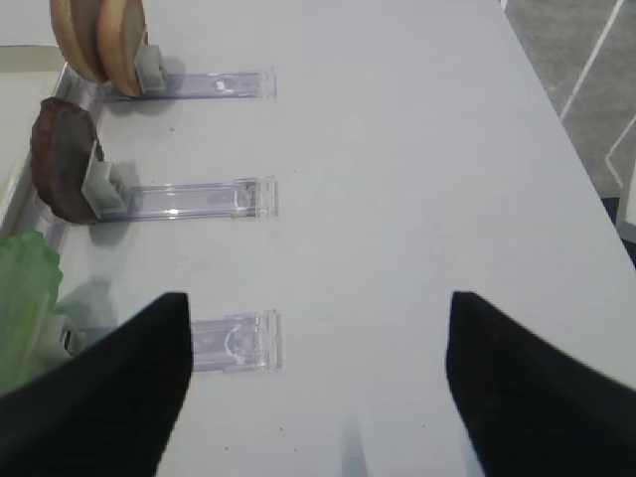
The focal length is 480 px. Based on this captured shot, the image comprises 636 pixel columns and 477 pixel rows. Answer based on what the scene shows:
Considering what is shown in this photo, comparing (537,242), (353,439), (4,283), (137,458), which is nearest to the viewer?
(137,458)

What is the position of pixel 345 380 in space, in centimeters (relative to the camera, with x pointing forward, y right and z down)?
(32.0, 1.6, 10.3)

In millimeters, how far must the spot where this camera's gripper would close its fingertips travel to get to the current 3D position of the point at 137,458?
50

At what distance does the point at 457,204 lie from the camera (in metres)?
0.41

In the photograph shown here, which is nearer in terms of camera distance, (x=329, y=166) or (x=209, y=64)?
(x=329, y=166)

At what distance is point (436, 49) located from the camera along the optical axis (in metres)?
0.53

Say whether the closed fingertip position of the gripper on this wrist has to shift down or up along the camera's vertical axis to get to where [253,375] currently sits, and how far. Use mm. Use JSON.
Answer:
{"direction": "down", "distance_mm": 75}

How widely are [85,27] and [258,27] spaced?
0.20 meters

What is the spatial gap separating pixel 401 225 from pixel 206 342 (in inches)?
6.89

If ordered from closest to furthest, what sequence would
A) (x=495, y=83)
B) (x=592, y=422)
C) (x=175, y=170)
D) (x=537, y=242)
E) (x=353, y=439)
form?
(x=592, y=422) < (x=353, y=439) < (x=537, y=242) < (x=175, y=170) < (x=495, y=83)

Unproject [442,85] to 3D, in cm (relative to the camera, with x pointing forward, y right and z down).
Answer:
(49.5, 12.4, -14.0)

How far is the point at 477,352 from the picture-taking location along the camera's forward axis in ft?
0.34

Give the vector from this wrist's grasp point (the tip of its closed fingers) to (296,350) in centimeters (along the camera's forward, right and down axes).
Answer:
(20.8, -1.6, 6.1)

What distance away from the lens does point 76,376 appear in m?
0.08

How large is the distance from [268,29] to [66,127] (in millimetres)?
289

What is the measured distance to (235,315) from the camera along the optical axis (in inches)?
13.53

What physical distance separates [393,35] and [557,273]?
0.32m

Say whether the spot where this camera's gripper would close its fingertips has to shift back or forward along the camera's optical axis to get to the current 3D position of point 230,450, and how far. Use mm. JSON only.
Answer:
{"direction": "forward", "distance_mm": 171}

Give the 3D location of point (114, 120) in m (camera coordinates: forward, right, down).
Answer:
(0.458, -0.193, -0.096)

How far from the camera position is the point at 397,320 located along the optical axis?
34.5 cm

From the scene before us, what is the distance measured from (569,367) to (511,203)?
34.6 centimetres

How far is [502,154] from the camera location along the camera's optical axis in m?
0.44

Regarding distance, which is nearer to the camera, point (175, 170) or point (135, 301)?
point (135, 301)

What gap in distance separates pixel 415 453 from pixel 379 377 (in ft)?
0.16

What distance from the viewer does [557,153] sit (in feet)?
1.45

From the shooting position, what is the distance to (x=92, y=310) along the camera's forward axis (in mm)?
344
